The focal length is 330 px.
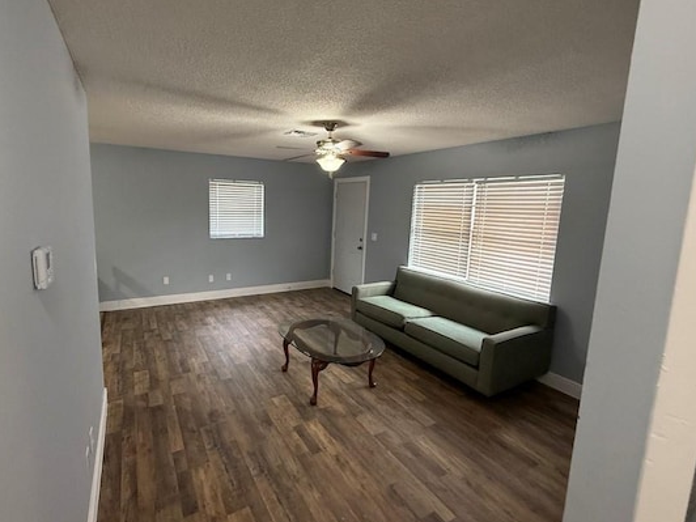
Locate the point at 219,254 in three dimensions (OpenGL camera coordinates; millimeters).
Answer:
(-2108, 116, -5196)

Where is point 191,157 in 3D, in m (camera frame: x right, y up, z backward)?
(-2.35, 1.55, -4.69)

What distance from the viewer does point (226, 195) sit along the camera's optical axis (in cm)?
514

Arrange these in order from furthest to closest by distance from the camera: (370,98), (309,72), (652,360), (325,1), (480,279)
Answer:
(480,279) → (370,98) → (309,72) → (325,1) → (652,360)

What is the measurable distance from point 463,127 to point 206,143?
297cm

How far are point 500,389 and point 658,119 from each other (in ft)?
8.82

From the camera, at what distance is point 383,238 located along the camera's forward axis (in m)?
5.15

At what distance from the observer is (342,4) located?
119 cm

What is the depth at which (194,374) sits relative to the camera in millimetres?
3016

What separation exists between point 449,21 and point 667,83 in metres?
0.93

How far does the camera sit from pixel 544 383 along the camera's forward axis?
338cm

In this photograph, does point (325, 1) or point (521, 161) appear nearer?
point (325, 1)

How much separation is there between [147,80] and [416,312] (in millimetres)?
3232

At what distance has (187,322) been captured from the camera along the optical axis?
4249 mm

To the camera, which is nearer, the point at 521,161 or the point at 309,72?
the point at 309,72

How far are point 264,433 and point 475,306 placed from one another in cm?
239

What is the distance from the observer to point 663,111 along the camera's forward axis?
0.64 meters

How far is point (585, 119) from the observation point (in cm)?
271

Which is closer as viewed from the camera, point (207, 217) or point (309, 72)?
point (309, 72)

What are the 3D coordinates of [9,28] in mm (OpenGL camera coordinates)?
(-881, 606, -765)

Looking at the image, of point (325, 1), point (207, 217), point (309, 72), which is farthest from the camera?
point (207, 217)

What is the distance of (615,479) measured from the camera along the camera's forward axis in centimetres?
75

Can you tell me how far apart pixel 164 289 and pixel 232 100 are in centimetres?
360
